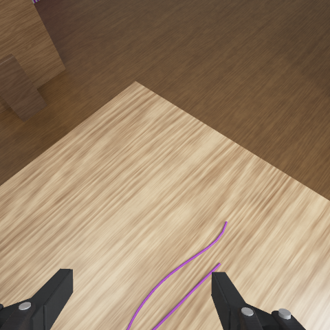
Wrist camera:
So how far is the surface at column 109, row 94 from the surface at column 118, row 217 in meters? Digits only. 1.64
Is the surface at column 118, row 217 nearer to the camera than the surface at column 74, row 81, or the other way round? surface at column 118, row 217
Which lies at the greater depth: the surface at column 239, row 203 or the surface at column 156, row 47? surface at column 156, row 47
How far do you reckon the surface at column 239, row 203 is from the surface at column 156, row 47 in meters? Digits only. 2.07
